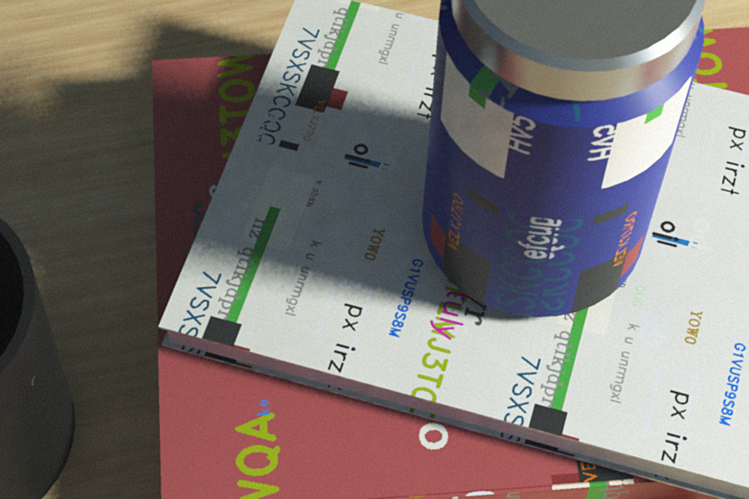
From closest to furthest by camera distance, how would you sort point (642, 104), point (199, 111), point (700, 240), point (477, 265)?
point (642, 104), point (477, 265), point (700, 240), point (199, 111)

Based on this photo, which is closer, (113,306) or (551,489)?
(551,489)

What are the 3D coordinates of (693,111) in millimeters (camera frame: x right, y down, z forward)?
(100, -43, 513)

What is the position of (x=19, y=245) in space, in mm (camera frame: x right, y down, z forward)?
(-94, -1, 434)

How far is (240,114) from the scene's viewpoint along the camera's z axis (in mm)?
523

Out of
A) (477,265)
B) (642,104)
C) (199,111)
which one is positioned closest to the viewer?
(642,104)

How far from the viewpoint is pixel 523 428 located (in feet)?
1.505

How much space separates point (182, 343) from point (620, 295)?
128mm

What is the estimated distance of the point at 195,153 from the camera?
51.5 centimetres

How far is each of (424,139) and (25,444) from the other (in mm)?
152

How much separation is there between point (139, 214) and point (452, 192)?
136 millimetres

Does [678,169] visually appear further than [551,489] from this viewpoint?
Yes

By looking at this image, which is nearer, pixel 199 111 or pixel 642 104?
pixel 642 104

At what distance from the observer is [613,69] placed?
0.374m

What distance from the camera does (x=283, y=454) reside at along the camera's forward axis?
461 mm

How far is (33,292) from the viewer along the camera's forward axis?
0.427 metres

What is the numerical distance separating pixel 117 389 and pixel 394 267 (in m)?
0.094

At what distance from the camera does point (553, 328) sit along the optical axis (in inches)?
18.53

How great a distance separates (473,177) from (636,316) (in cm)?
8.2

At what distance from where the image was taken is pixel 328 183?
49.6 centimetres

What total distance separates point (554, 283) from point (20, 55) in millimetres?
220

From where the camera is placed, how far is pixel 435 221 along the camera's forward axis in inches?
18.09

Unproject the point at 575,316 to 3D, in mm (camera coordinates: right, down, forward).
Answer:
(58, 19, 473)
